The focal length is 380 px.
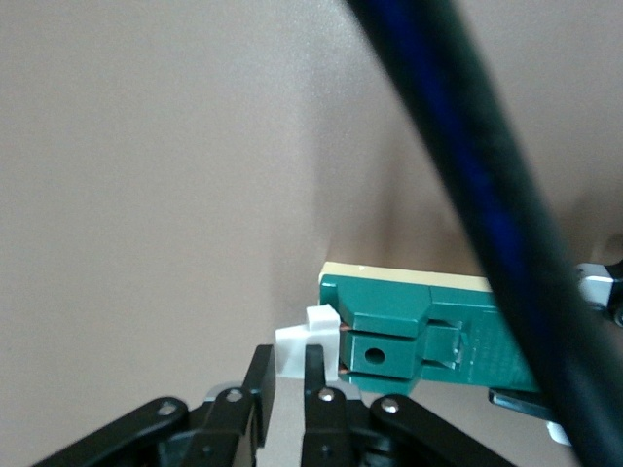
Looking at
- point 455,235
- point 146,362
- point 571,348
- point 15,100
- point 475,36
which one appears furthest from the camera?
point 146,362

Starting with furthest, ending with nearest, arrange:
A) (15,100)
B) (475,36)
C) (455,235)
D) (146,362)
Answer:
(146,362) > (15,100) > (455,235) > (475,36)

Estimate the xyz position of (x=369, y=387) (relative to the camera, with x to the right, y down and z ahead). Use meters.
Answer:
(0.024, 0.067, 0.165)

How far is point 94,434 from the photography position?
3.95 inches

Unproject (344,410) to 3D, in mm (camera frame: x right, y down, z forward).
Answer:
(9, 52, 111)

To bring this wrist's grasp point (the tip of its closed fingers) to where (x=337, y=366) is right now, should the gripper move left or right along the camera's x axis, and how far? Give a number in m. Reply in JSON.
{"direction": "right", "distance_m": 0.021}

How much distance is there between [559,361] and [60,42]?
0.26 meters

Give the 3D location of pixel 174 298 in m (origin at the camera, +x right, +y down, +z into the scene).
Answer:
(-0.083, 0.038, 0.225)

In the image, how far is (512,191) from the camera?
161 millimetres

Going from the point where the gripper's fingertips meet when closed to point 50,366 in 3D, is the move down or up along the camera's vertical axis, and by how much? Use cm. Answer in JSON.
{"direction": "down", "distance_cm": 3.4}

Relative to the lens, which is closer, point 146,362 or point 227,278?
point 227,278

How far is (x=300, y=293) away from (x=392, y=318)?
6.6cm

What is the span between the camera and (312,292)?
0.20 m

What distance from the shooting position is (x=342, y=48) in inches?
6.39

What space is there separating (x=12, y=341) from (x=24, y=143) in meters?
0.15

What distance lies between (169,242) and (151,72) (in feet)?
0.29

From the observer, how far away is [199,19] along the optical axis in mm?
170

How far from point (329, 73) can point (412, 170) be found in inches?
2.26

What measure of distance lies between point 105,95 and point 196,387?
0.599 feet

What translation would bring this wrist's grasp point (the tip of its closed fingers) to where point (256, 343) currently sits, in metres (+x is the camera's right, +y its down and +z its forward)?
(-0.023, 0.005, 0.061)

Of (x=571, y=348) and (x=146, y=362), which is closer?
(x=571, y=348)

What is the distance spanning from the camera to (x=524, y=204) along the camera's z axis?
16.3cm

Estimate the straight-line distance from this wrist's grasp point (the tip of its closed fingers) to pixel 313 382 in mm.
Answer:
38

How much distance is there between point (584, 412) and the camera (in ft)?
0.41

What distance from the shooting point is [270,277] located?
20.7 cm

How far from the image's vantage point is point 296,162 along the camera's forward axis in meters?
0.18

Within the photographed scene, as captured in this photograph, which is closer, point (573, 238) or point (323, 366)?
point (323, 366)
